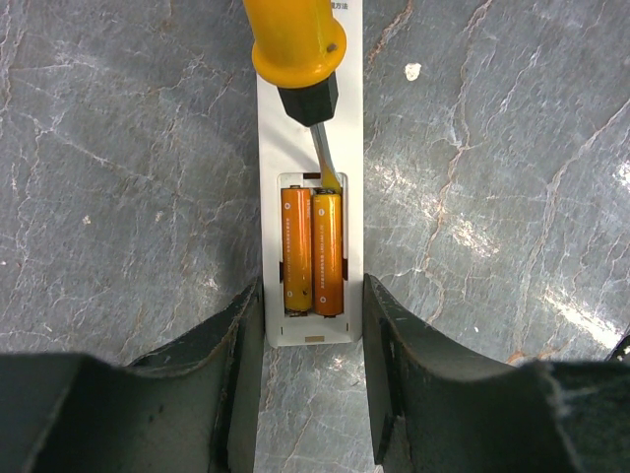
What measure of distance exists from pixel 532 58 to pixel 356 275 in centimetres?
11.4

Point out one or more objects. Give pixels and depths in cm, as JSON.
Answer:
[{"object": "screwdriver", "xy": [296, 40], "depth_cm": 6.9}, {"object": "white remote control", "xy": [312, 330], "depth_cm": 13.7}]

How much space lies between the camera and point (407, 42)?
0.148m

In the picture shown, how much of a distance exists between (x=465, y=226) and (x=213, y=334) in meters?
0.112

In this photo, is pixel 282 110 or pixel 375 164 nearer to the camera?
pixel 282 110

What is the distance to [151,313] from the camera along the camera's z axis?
0.149 metres

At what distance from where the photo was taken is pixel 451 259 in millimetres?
160

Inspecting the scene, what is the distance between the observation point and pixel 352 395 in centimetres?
16.2

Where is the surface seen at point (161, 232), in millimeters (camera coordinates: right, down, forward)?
(-60, -2, 146)

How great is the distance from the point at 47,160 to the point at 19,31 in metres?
0.044

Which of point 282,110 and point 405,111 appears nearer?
point 282,110

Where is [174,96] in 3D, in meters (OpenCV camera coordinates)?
(-0.054, -0.052, 0.141)

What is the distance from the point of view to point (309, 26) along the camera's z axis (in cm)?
6.8

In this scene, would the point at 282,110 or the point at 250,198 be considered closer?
the point at 282,110

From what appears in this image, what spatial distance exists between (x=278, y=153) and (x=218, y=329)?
0.061 meters

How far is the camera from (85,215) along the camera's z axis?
14.2cm

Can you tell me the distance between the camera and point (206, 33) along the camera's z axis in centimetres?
13.9

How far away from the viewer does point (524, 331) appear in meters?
0.168
